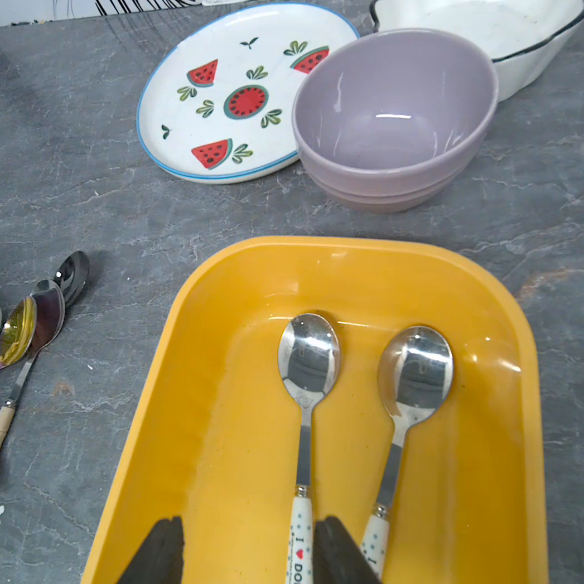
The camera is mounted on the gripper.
Q1. how far ahead of the gripper tips is the mustard-yellow storage box at (231, 394) along its axis
Roughly is fine.
A1. About 0.13m along the axis.

Q2. Gripper needs to go left or right to reach the mustard-yellow storage box at (231, 394)?
A2. That's left.

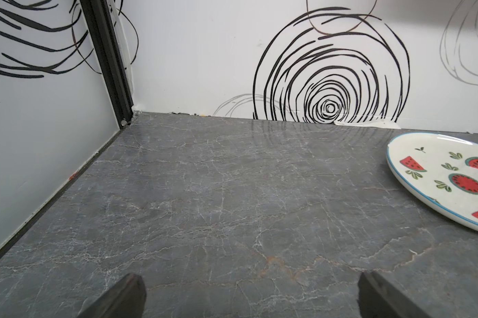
Q3. how far ahead of the gripper tips is the watermelon-patterned plate at (477, 186) along its axis
Roughly is fine.
A3. About 0.20m along the axis.

Q4. Gripper needs to go left or right to reach the watermelon-patterned plate at (477, 186)?
A4. That's right.

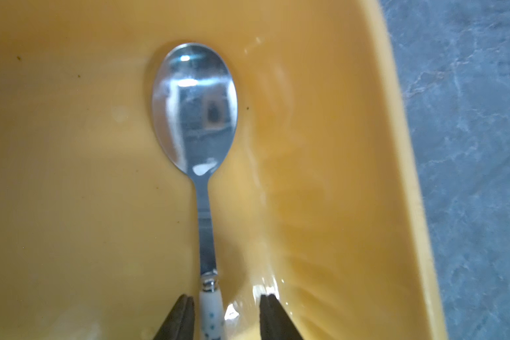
Q5. how far ahead of the gripper tips is the spoon at (195, 109) along its axis
Roughly is fine.
A5. About 0.03m along the axis.

Q6. Gripper needs to go left or right to reach the spoon at (195, 109)?
A6. That's left.

